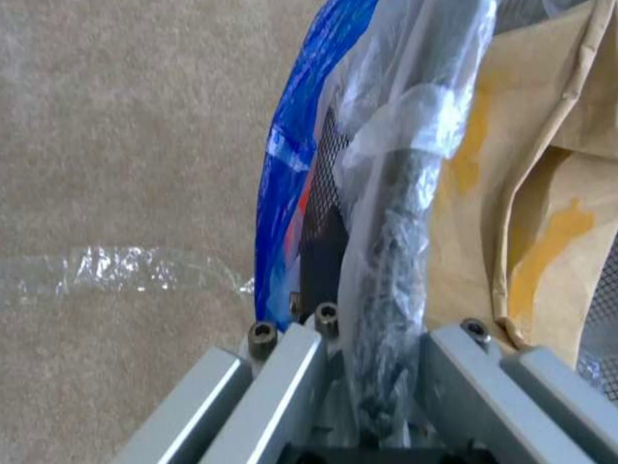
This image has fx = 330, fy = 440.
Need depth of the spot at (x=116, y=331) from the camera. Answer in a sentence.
That's 41.0 centimeters.
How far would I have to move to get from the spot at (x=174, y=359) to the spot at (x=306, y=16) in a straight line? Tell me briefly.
46.2 centimeters or so.
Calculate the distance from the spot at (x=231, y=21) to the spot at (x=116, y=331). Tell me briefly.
Somewhere around 37.7 centimeters.
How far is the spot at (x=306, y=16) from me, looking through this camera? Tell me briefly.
About 56.7 centimeters from the camera.
